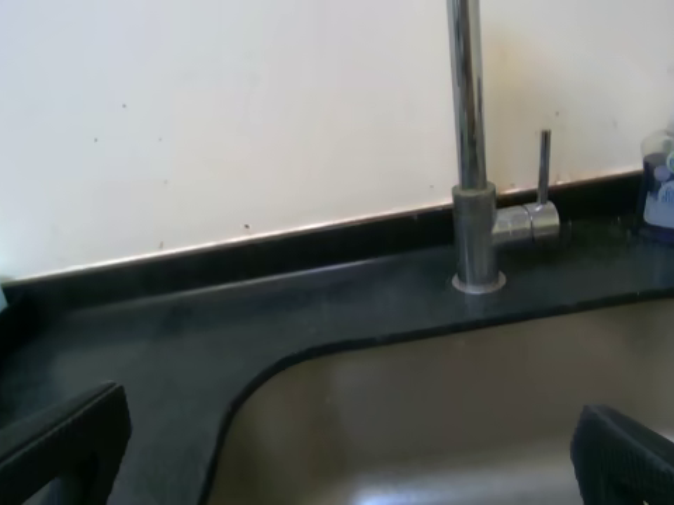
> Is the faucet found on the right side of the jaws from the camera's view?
yes
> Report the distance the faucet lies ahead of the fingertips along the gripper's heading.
around 29.1 cm
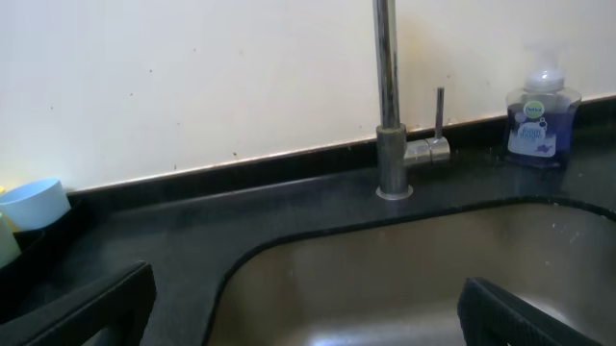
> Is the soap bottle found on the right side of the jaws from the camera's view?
yes
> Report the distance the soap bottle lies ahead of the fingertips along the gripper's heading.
around 32.1 cm
